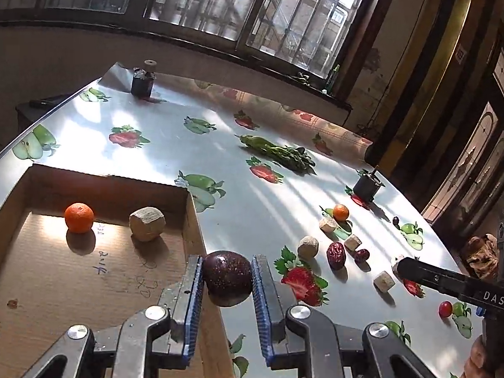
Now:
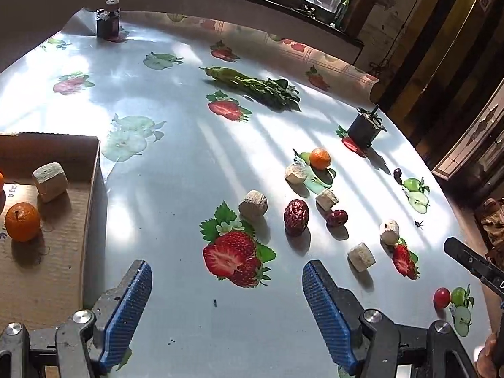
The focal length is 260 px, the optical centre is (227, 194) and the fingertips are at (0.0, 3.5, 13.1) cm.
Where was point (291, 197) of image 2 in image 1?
[329, 241]
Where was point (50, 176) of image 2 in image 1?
[153, 218]
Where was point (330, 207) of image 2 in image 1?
[355, 248]
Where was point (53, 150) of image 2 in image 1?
[139, 195]
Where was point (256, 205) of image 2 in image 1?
[313, 246]
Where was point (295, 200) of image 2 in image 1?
[334, 242]
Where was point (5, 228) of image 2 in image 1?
[104, 263]
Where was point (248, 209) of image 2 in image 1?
[306, 250]
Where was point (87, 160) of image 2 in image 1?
[175, 208]
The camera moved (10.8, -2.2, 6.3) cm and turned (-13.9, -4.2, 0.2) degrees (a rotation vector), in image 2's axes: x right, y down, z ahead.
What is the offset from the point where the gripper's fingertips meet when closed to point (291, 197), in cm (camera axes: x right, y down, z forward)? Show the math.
Match in image 1: (329, 241)
Lens distortion: too large to triangulate
Depth by eye ≈ 31.9 cm
Right of the camera ≈ 8.0 cm
Down from the camera ≈ 0.3 cm
Offset = (right, down, depth) - fingertips = (8.0, 0.3, 31.9) - (0.0, 3.5, 13.1) = (8.0, -3.2, 18.8) cm
If I closed now, would that point be between the fingertips? no
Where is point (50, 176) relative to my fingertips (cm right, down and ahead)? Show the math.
Match in image 1: (153, 218)
Lens distortion: too large to triangulate
Depth by eye ≈ 19.9 cm
Right of the camera ≈ -16.4 cm
Down from the camera ≈ -1.7 cm
Offset = (right, down, depth) - fingertips = (-16.4, -1.7, 19.9) - (0.0, 3.5, 13.1) = (-16.4, -5.2, 6.8) cm
If I closed now, would that point be between the fingertips? no
